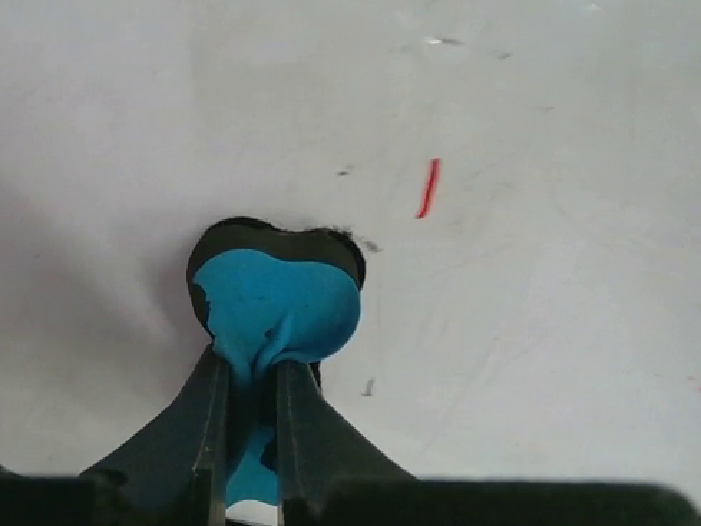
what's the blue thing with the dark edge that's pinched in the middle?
it looks like a soft foam or felt eraser with a dark layer on one side.
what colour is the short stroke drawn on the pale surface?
red
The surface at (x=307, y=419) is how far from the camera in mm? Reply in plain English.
95 mm, roughly.
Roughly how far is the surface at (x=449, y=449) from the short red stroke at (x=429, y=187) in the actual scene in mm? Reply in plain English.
Approximately 89 mm.
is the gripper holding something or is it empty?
holding something
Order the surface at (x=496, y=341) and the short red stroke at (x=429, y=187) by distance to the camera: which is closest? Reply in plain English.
The short red stroke at (x=429, y=187) is in front.
